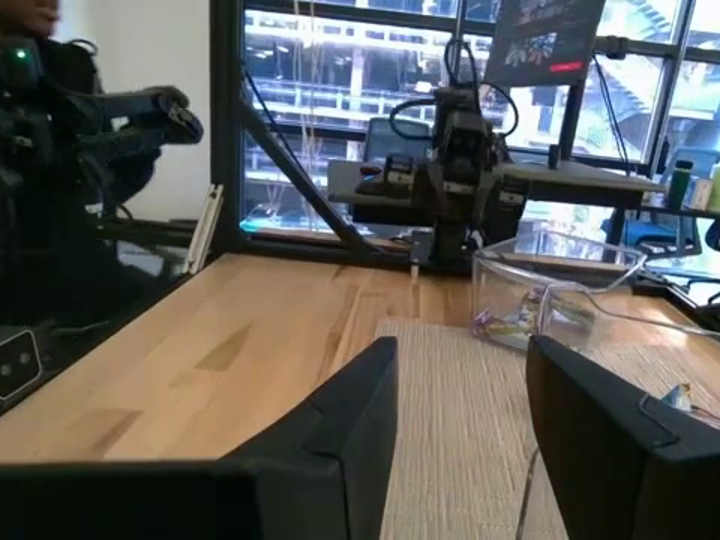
In this picture, how far from the camera is the surface at (443, 509)?
1: 32.0 centimeters 2: 19.9 centimeters 3: 12.4 centimeters 4: 7.7 centimeters
1

In this picture, how far from the camera is the surface at (678, 141)?
1: 326.6 centimeters 2: 50.1 centimeters 3: 174.9 centimeters 4: 93.6 centimeters
1

In this picture, how far from the camera is the surface at (524, 348)?
1: 55.3 centimeters 2: 115.5 centimeters
1

In this picture, how far from the camera is the surface at (506, 233)?
1: 22.3 centimeters 2: 38.1 centimeters 3: 13.1 centimeters 4: 65.0 centimeters
4

In this picture, how far from the camera is the surface at (293, 89)?
1: 672.7 centimeters 2: 343.8 centimeters
2

